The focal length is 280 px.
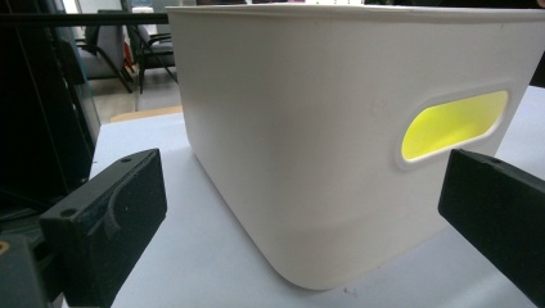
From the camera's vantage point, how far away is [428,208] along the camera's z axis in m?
0.19

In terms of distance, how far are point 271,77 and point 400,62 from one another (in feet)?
0.17

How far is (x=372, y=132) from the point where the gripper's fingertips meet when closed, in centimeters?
3.7

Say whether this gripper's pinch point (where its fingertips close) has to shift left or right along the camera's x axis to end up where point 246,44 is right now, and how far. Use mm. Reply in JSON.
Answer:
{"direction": "left", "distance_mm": 22}

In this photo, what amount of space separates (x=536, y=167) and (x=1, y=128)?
1.47 metres

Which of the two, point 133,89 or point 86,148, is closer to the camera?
point 86,148

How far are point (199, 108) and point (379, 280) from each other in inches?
7.59

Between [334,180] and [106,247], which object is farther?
[334,180]

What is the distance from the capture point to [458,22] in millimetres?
119

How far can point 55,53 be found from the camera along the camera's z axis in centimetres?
102.4

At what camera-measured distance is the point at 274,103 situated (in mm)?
121

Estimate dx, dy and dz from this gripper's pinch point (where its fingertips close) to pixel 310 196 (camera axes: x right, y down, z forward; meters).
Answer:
(0.008, 0.018, 0.022)

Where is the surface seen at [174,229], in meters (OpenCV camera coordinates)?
(-0.081, 0.062, 0.229)

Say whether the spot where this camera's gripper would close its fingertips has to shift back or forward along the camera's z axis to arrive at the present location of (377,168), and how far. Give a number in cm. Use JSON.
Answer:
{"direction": "forward", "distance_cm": 2.4}

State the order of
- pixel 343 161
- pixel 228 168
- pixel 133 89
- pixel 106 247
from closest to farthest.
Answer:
1. pixel 106 247
2. pixel 343 161
3. pixel 228 168
4. pixel 133 89

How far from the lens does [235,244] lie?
21.3 centimetres

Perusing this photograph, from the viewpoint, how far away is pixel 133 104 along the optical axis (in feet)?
7.98

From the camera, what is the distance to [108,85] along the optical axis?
3023 mm

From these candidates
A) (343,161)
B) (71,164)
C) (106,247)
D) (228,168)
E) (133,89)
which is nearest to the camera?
(106,247)

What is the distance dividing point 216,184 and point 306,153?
16.1cm

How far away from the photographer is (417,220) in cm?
18.6

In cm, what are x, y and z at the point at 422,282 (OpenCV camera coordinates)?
(9.7, 8.4, 17.9)

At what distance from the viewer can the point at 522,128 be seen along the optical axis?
1.364ft

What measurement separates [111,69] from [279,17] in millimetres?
3063

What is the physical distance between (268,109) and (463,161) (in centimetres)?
7.7

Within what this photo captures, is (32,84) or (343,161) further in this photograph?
(32,84)

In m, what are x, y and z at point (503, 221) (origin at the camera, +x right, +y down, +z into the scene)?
(0.055, 0.016, 0.066)
